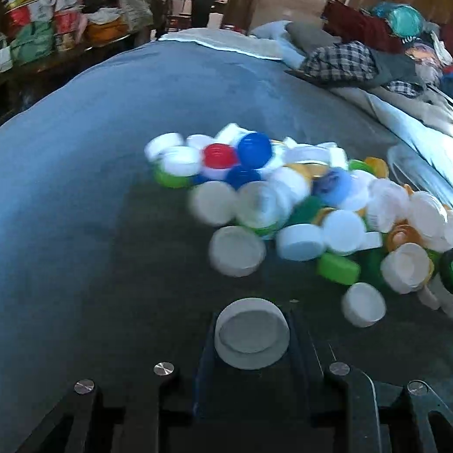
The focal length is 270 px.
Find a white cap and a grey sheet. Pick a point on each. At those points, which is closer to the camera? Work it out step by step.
White cap: at (252, 338), depth ≈ 10.8 cm
Grey sheet: at (30, 226), depth ≈ 13.9 cm
Comparison: 10.8 < 13.9
Closer to the camera: white cap
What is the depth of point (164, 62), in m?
0.422
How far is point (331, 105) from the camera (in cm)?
54.5
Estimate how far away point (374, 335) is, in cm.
15.9
